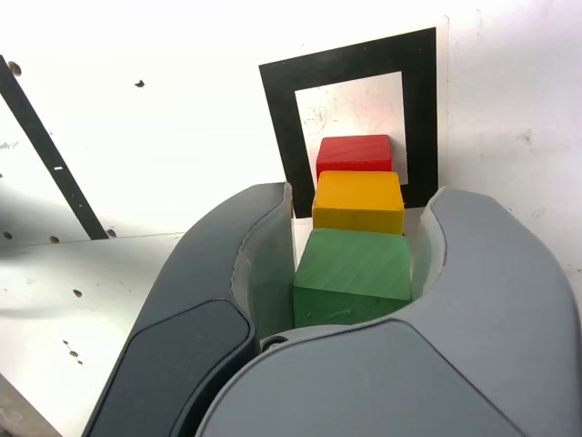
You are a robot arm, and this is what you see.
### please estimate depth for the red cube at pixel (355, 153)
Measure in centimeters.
Roughly 19.5 centimeters from the viewpoint.

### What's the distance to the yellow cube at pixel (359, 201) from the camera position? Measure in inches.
About 6.3 inches from the camera.

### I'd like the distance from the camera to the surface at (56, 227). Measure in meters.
I'd estimate 0.312 meters.

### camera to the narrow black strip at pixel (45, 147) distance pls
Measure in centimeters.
About 26.7 centimeters.

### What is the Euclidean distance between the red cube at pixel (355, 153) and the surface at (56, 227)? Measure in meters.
Approximately 0.272 meters.

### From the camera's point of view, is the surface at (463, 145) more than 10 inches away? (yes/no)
no

